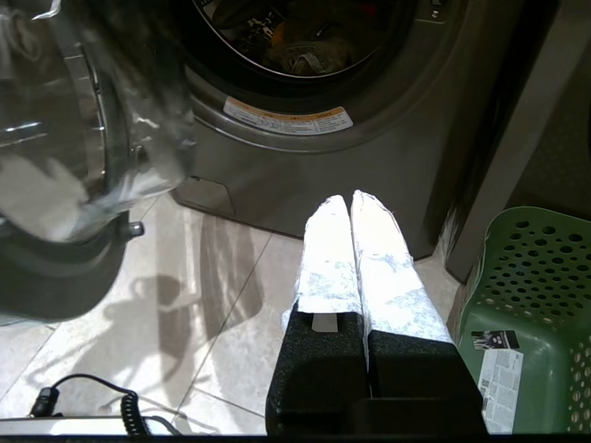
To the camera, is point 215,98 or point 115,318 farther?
point 115,318

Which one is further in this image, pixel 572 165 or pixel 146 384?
pixel 146 384

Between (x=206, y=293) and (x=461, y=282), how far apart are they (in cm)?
57.5

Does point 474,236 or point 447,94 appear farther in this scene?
point 474,236

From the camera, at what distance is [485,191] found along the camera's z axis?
65.4 cm

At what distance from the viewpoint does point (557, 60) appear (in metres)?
0.440

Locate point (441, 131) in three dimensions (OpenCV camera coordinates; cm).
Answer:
(22.6, -14.0, 59.8)

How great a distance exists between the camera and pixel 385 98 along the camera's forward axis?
0.611 m

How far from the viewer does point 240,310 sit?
0.879 meters

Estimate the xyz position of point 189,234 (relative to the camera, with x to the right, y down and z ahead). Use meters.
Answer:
(-0.268, 0.034, 1.015)

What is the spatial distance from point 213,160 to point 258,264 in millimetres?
267

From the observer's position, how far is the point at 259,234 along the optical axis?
99.9cm

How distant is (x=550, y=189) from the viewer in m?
0.569

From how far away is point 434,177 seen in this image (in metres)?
0.675

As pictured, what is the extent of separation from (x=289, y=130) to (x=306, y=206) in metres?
0.190

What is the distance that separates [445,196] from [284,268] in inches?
15.92

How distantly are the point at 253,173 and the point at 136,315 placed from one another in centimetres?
41.3

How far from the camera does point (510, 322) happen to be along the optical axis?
0.791 metres

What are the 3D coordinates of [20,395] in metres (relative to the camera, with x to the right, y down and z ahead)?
(-0.552, 0.350, 0.811)

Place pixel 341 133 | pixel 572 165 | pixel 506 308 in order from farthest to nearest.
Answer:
1. pixel 506 308
2. pixel 341 133
3. pixel 572 165

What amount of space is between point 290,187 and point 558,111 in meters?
0.488

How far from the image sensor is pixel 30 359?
85.4cm

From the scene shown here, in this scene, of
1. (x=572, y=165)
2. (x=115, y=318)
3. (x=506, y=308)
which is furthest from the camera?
(x=115, y=318)
